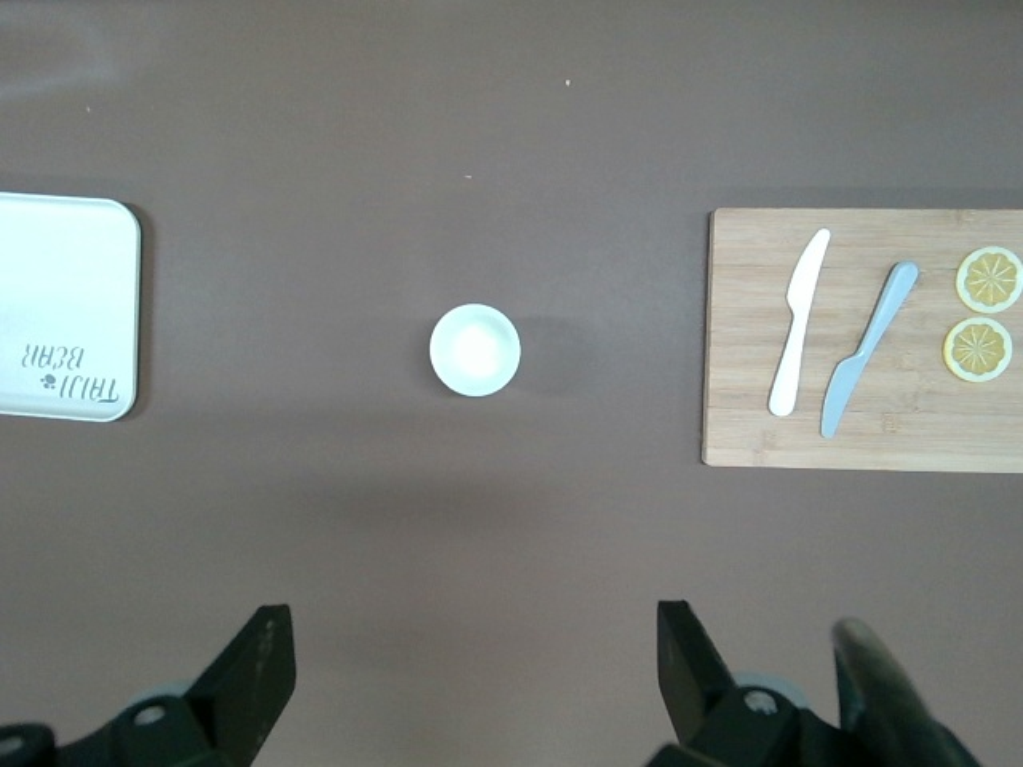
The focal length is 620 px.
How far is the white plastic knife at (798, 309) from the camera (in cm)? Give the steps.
Actual size ≈ 16.7 cm
Endpoints: (776, 414), (815, 234)
Size in the image = √((815 − 776)² + (414 − 234)²) = 184 px
Distance from the camera = focal length × actual size / size in the image = 620 × 16.7 / 184 = 56.3 cm
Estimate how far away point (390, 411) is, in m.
0.608
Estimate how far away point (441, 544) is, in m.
0.613
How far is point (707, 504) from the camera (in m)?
0.595
